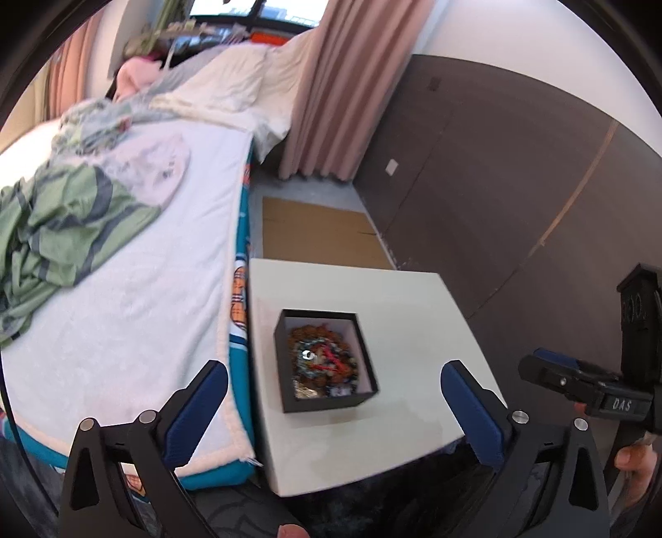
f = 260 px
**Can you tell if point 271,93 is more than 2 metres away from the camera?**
Nope.

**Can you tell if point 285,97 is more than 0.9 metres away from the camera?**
Yep.

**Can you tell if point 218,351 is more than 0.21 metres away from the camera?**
Yep.

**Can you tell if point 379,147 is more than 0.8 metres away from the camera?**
Yep.

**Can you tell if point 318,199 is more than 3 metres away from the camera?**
Nope.

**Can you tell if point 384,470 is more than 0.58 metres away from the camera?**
Nope.

